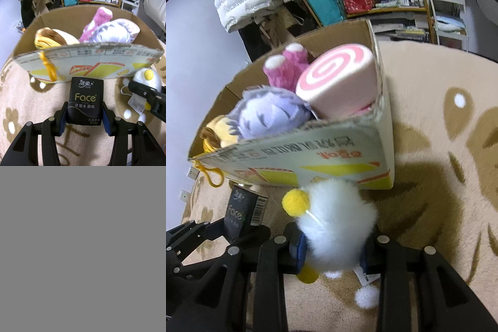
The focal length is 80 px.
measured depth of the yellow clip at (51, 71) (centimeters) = 8.9
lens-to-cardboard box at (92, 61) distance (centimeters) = 10.1
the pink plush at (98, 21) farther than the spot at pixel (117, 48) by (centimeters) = 3.9
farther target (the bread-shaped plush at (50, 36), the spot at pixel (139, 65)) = spot at pixel (139, 65)
